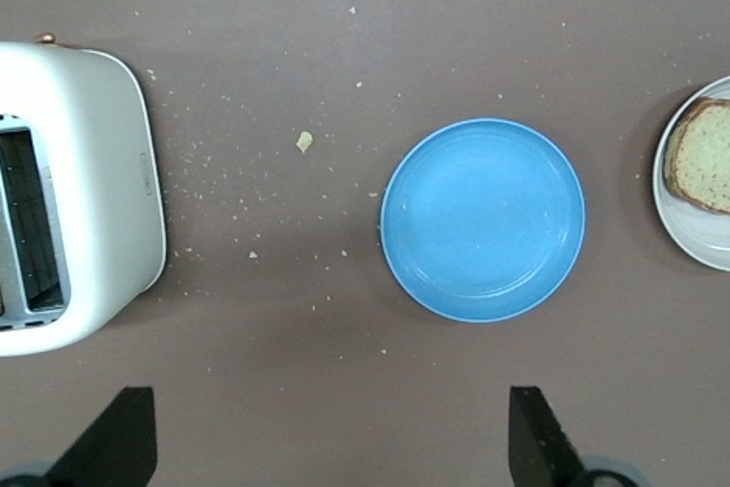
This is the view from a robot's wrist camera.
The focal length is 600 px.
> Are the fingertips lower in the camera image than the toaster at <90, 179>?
Yes.
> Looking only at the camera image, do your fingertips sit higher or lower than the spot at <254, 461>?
Higher.
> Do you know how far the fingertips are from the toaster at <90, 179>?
33.0 cm.
